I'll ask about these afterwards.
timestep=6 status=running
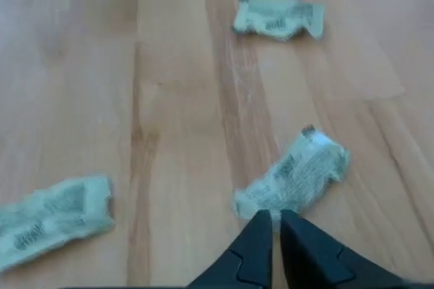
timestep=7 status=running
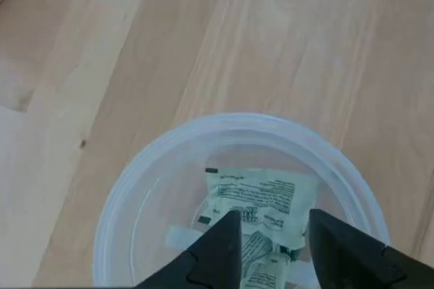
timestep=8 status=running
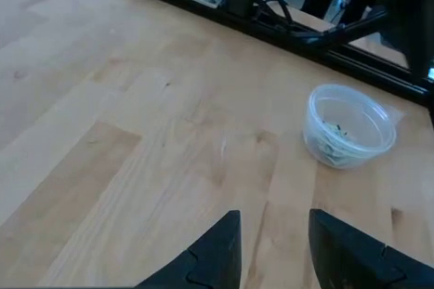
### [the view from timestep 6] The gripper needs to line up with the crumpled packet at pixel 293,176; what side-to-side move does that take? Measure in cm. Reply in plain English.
Best guess: 1.0cm to the right.

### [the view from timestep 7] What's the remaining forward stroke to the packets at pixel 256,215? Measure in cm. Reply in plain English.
2.3cm or so.

